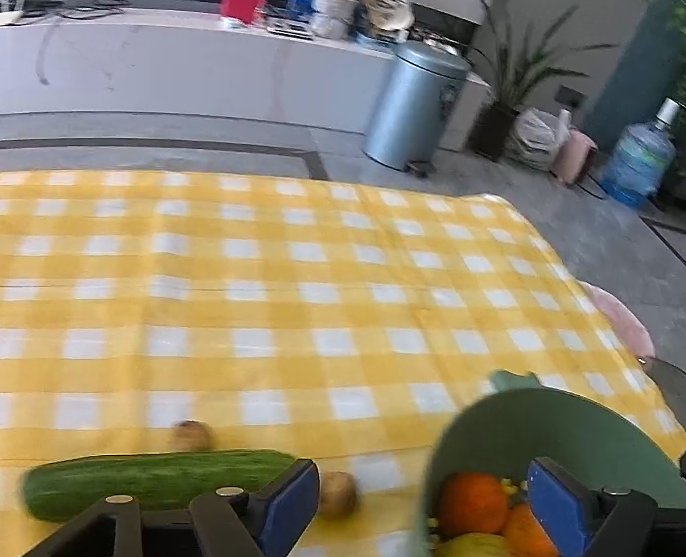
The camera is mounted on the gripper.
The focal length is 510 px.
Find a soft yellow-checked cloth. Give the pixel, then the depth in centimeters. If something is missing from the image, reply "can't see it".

(258, 300), 40.0 cm

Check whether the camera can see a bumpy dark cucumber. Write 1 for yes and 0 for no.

1

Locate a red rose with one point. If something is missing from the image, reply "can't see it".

can't see it

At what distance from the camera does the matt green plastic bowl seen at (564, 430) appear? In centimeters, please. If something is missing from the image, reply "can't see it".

approx. 29.1 cm

